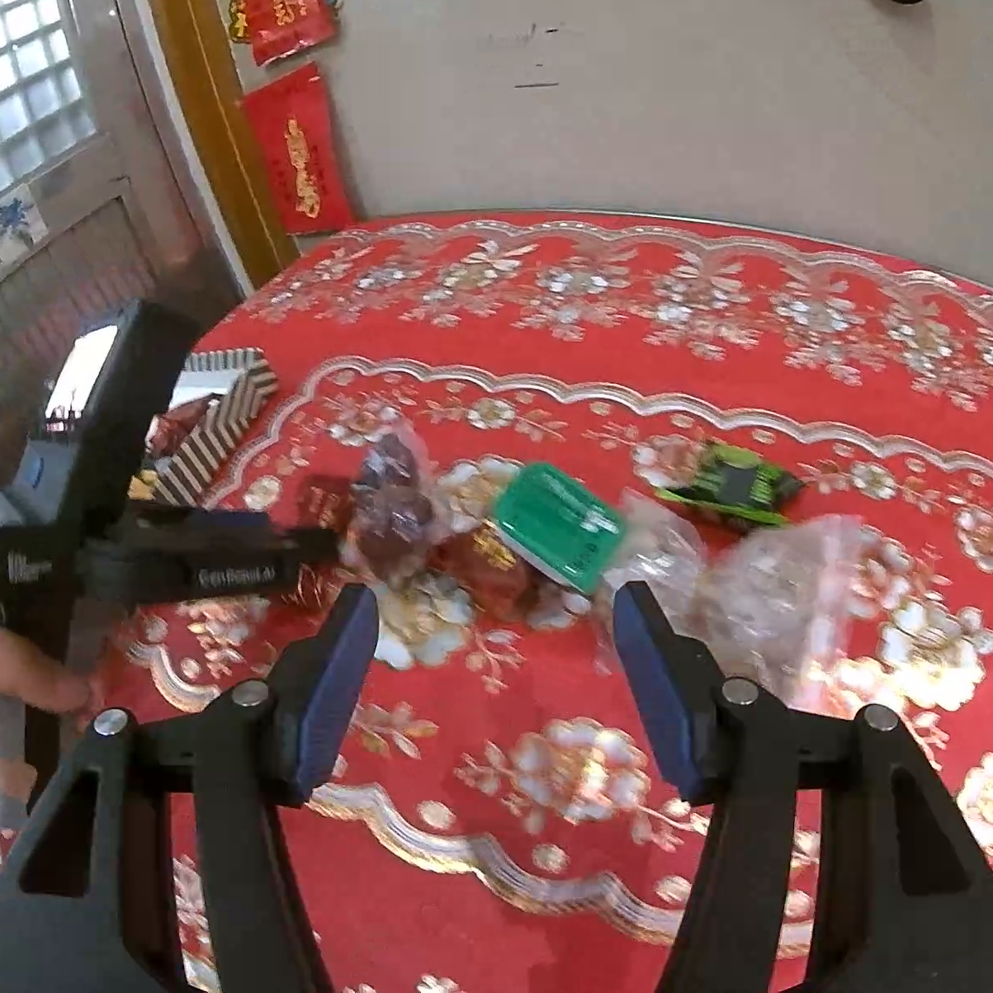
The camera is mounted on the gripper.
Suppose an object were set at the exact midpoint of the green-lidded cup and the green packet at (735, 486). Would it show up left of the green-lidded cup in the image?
no
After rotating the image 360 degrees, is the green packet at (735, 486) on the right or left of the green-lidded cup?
right
